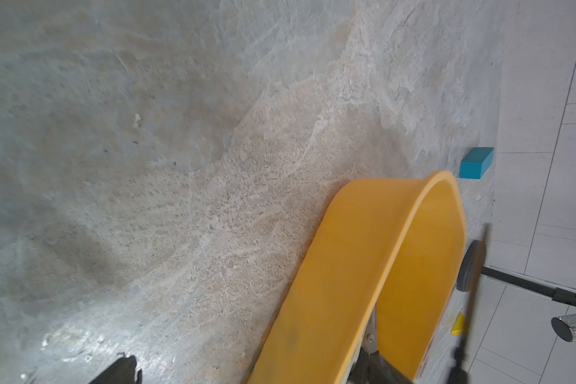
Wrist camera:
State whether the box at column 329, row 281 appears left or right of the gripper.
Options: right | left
right
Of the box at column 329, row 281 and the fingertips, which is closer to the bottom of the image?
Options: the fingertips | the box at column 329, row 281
the fingertips
